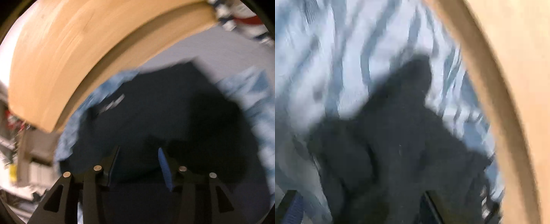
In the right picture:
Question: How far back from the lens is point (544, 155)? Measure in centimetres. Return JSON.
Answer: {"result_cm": 49.0}

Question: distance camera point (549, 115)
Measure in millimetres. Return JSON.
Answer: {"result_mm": 447}

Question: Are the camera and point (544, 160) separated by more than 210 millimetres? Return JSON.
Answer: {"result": true}

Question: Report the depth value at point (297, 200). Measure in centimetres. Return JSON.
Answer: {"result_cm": 9.4}

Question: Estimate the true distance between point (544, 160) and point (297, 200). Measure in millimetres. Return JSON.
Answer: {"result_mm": 555}

